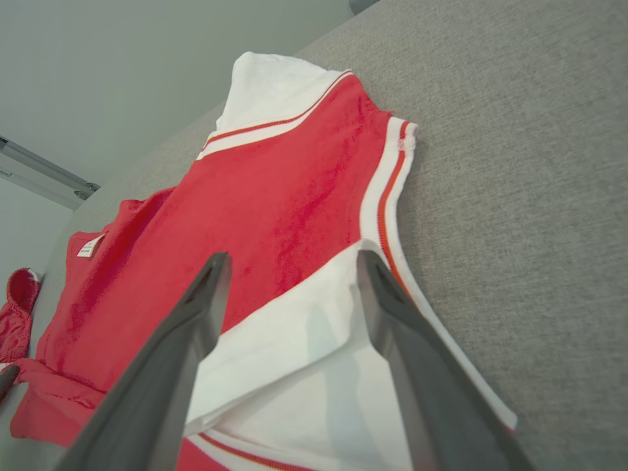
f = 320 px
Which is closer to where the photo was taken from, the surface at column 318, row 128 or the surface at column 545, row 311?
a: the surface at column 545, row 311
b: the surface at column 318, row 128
a: the surface at column 545, row 311
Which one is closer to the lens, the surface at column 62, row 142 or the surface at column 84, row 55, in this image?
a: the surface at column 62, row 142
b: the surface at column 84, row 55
b: the surface at column 84, row 55
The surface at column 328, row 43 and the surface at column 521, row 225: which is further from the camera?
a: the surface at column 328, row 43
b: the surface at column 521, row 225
a: the surface at column 328, row 43
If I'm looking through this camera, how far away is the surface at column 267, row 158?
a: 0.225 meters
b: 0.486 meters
a: 0.225 meters
